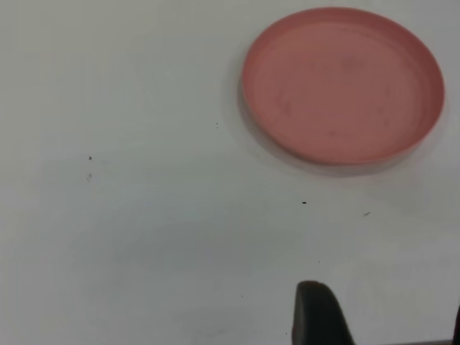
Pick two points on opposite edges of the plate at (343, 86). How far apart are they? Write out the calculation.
Real size ≈ 20.3 cm
Edge pixels: (242, 85), (443, 85)
Size in the image = 443 - 242 = 201 px
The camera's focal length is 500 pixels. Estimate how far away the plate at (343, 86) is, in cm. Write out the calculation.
Distance from the camera = focal length · real size / size in the image = 500 · 20.3 / 201 = 50.5 cm
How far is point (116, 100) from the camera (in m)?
0.529
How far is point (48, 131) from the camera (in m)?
0.513
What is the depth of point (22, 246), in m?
0.458
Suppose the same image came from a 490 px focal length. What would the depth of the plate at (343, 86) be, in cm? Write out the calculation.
Distance from the camera = focal length · real size / size in the image = 490 · 20.3 / 201 = 49.5 cm
